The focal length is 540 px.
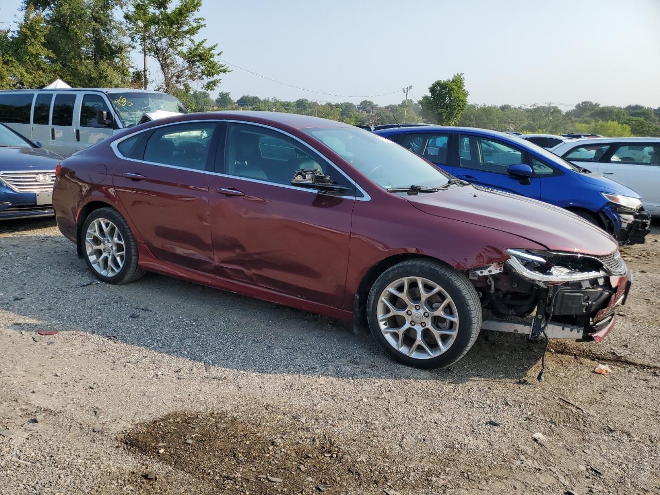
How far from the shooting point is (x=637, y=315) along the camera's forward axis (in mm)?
5102

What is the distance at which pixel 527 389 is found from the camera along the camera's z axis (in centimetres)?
362

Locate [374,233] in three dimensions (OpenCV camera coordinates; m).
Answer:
(0.32, -0.10, 3.82)

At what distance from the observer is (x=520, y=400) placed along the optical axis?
346cm

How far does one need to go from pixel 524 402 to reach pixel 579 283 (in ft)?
2.89

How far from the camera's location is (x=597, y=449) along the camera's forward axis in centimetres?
296

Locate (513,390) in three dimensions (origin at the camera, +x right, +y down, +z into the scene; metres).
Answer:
(1.23, 0.96, 3.59)

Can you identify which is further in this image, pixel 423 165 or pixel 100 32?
pixel 100 32

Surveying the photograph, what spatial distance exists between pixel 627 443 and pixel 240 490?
2.17 meters

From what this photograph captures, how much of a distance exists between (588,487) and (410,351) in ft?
4.65

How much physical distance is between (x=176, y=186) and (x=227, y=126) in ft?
2.27

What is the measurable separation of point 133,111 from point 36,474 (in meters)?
9.08

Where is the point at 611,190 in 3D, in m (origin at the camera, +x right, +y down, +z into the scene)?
(3.74, -0.76, 7.12)

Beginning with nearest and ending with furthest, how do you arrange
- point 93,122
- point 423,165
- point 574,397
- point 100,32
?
1. point 574,397
2. point 423,165
3. point 93,122
4. point 100,32

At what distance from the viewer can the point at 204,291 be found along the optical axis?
17.3ft

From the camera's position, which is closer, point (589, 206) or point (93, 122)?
point (589, 206)

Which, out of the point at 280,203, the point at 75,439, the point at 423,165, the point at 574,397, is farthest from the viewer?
the point at 423,165

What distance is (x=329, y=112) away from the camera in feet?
223

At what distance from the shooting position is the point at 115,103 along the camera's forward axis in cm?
1039

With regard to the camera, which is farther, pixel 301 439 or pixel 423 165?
pixel 423 165

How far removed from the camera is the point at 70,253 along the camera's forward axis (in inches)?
251

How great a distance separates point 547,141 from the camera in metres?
17.0

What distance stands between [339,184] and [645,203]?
309 inches
